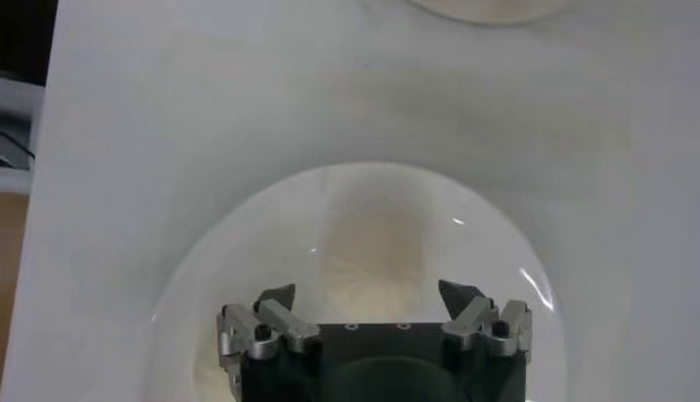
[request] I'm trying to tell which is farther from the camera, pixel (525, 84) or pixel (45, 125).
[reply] Pixel (525, 84).
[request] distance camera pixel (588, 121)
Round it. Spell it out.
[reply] Thirty-one centimetres.
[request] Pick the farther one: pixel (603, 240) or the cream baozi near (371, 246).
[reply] Pixel (603, 240).
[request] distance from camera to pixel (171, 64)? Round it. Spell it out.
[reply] Twenty-six centimetres.
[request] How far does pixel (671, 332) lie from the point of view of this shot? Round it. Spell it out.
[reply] Thirty-three centimetres.
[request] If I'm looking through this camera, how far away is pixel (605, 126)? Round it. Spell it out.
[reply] Thirty-two centimetres.
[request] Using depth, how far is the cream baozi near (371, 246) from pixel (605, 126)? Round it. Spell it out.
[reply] Twenty-four centimetres.
